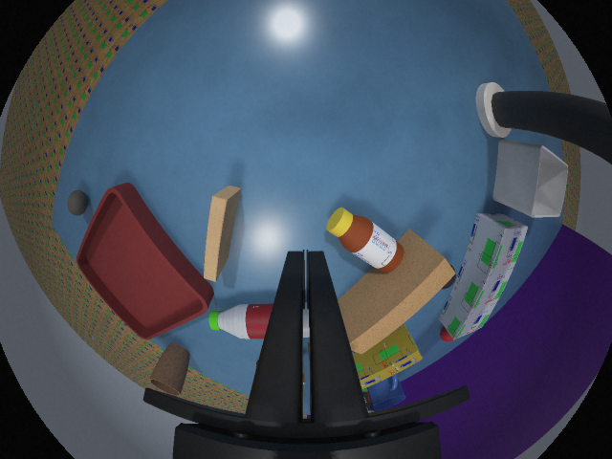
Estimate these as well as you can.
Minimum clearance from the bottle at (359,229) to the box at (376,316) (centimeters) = 0.4
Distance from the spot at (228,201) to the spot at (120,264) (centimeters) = 26.9
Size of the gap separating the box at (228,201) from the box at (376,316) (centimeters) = 16.7
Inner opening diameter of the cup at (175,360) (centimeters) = 6.4
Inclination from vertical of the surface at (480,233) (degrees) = 0
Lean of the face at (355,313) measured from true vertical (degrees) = 0
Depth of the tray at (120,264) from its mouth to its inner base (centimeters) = 2.6
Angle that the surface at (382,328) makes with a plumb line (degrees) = 90
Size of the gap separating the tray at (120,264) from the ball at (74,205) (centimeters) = 3.1
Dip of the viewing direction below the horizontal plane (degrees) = 67
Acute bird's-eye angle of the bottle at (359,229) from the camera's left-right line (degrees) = 35
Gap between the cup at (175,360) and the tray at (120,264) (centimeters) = 4.3
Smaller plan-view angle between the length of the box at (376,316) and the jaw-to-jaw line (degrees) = 51
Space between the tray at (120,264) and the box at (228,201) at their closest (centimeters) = 4.7
